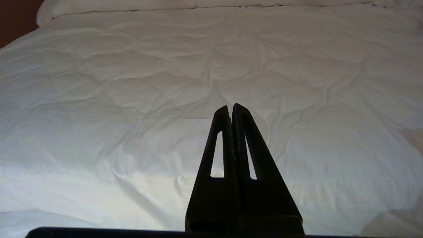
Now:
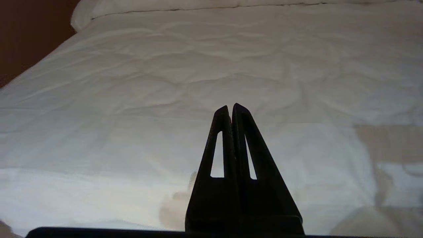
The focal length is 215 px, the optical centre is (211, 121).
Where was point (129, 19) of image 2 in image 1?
[85, 19]
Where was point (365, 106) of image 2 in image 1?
[265, 104]
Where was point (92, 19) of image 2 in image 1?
[52, 18]
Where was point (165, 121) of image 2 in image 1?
[72, 115]
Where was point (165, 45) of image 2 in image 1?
[107, 44]
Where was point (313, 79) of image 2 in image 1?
[229, 78]
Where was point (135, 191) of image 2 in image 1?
[26, 178]
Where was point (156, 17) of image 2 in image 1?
[112, 17]
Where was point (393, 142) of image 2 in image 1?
[275, 138]
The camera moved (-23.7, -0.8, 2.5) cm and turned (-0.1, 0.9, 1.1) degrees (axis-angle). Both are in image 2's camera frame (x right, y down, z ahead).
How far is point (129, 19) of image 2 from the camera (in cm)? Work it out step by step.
Match in image 1: (85, 19)
Lens distortion: small
With the camera's turn undone = (85, 19) rotated by (0.1, -0.9, -1.1) degrees = (78, 20)
Shift in x = 78 − 129 = -51 px
Pixels from centre = 78 − 211 = -133 px
Depth = (focal length × move right − pixels from centre × move ahead) ÷ shift = (215 × (-23.7) − (-133) × 2.5) ÷ (-51) = (-5095.5 − (-332.5)) ÷ (-51) = -4763 ÷ (-51) = 93.4 cm
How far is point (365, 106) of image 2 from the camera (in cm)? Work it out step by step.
Match in image 1: (265, 104)
Lens distortion: small
With the camera's turn undone = (265, 104) rotated by (0.1, -0.9, -1.1) degrees = (261, 103)
Shift in x = 261 − 365 = -104 px
Pixels from centre = 261 − 211 = 50 px
Depth = (focal length × move right − pixels from centre × move ahead) ÷ shift = (215 × (-23.7) − 50 × 2.5) ÷ (-104) = (-5095.5 − 125) ÷ (-104) = -5220.5 ÷ (-104) = 50.2 cm
